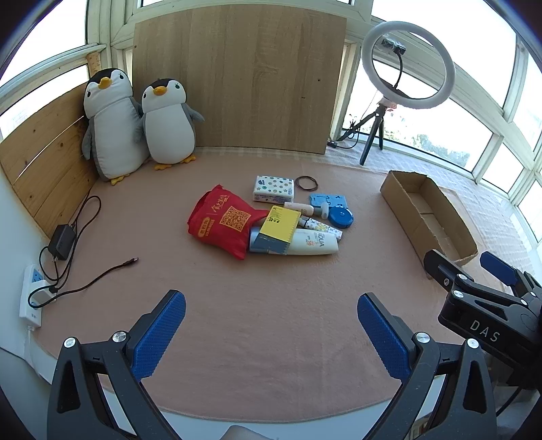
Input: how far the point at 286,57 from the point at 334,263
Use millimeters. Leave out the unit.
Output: 475
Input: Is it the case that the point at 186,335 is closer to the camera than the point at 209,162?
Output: yes
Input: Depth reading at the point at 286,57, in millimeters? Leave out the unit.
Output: 371
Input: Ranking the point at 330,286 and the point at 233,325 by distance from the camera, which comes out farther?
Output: point at 330,286
